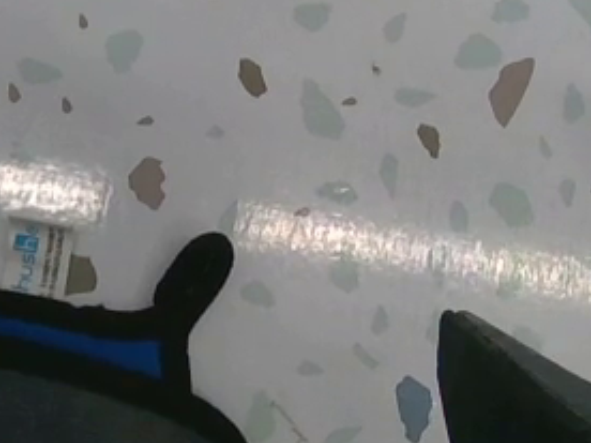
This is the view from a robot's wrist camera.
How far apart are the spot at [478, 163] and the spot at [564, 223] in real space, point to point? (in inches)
I'd say 1.5 inches.
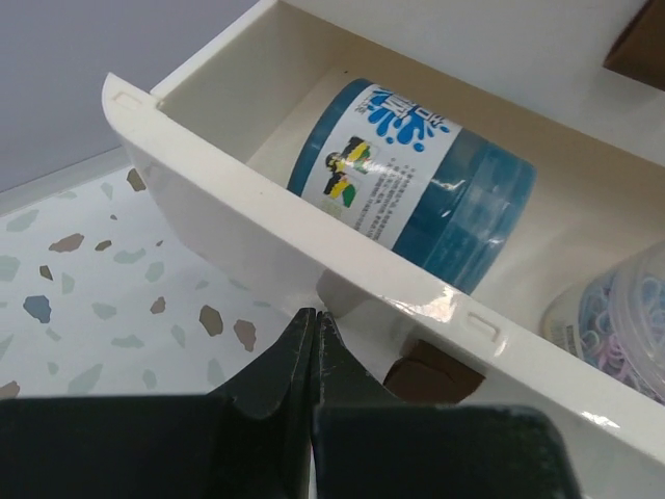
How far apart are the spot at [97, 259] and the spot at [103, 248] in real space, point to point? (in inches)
I'd say 0.3 inches.
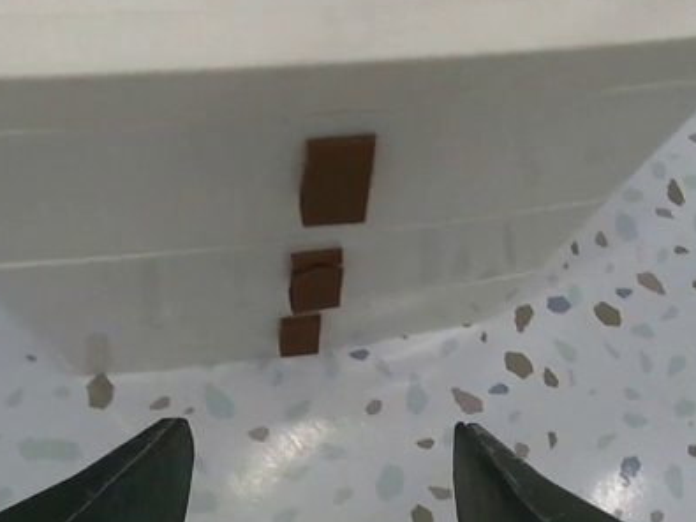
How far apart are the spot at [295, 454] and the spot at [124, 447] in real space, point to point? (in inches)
I'd say 10.3 inches.
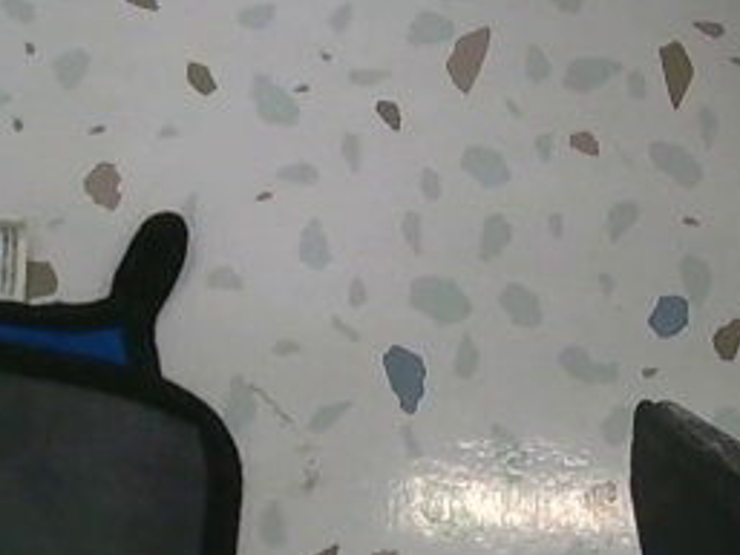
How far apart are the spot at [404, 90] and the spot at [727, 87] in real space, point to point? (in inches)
I'd say 4.5 inches.
